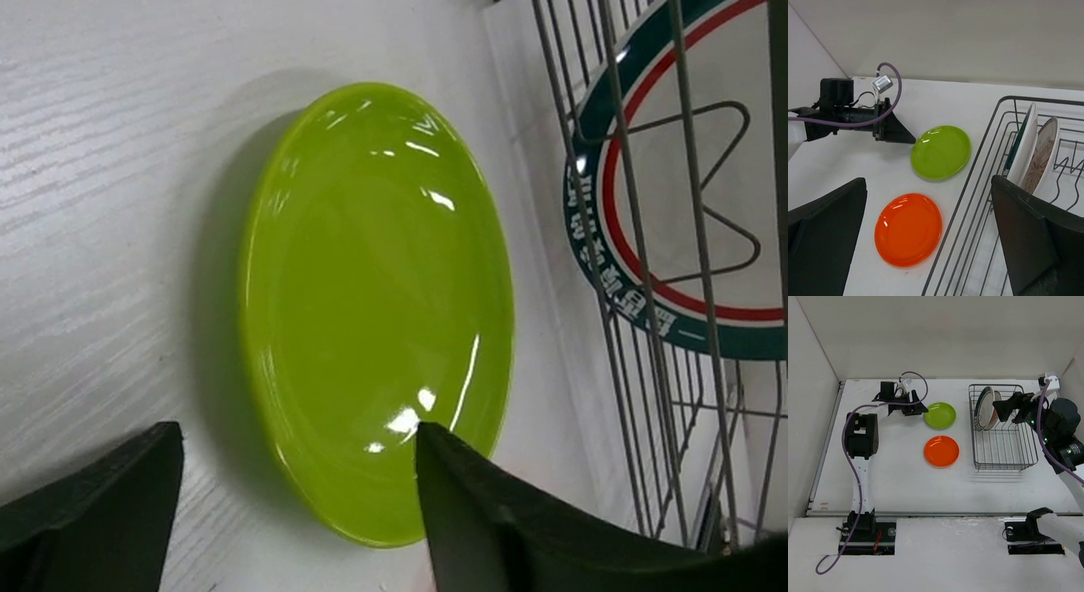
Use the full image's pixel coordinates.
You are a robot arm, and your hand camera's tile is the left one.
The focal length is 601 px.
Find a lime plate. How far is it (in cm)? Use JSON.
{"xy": [374, 315], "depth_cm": 20.8}
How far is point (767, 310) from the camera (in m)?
0.311
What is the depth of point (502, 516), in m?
0.086
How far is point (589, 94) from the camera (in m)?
0.283
